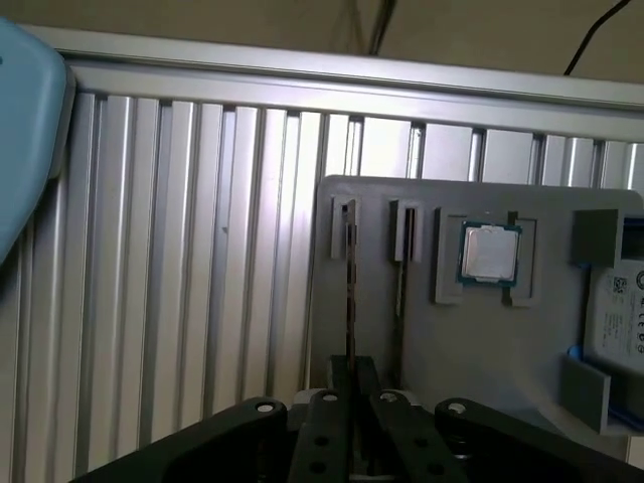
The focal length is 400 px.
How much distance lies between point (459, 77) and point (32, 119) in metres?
0.247

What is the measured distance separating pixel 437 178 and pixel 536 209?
0.064 metres

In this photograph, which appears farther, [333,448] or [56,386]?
[56,386]

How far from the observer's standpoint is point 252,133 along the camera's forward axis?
246 millimetres

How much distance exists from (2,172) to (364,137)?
0.669ft

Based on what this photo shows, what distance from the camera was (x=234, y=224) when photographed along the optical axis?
24.8 cm

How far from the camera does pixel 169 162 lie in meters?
0.247

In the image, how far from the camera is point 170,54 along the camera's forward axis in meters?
0.241

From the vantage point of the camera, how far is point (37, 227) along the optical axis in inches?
9.62

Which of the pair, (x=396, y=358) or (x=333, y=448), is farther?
(x=396, y=358)

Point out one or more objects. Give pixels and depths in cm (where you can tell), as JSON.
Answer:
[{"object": "grey tray", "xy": [472, 351], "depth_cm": 25.0}, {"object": "ram", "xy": [349, 292]}]

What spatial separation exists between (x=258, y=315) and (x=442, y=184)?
0.460 feet

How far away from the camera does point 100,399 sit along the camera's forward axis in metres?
0.251

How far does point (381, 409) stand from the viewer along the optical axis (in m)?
0.111

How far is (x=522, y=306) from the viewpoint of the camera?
249 mm

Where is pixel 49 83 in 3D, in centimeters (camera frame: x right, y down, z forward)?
(-14.8, -8.8, 21.3)

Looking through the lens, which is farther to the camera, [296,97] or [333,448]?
[296,97]

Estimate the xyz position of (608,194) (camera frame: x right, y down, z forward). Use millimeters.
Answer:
(180, -32, 247)
